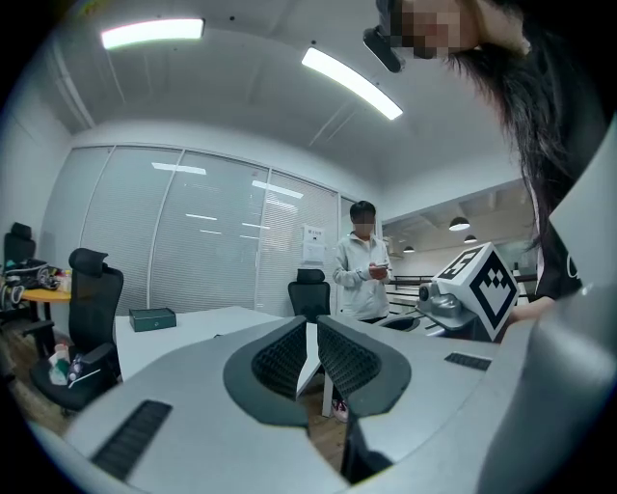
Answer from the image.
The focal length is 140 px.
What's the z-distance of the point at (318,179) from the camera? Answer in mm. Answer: 2009 mm.
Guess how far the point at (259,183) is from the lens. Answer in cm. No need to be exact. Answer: 156 cm.
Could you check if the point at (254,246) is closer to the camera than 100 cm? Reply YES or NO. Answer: NO.
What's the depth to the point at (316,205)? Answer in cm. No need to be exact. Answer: 192 cm.
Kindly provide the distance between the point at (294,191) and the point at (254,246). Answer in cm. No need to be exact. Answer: 86 cm.
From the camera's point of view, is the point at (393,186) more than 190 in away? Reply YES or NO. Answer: NO.
